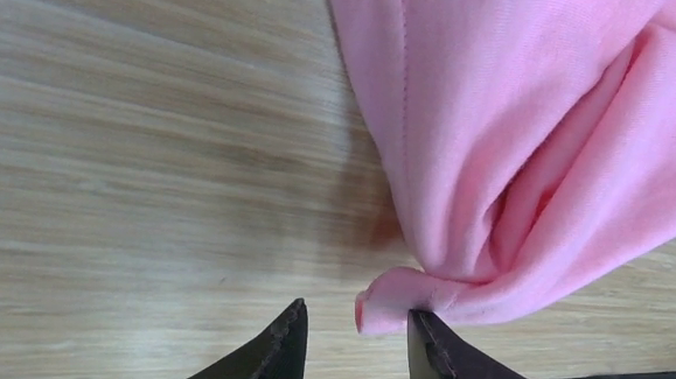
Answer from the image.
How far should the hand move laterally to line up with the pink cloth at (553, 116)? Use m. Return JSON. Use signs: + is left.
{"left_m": -0.05}

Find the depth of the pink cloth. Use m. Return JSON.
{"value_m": 0.13}

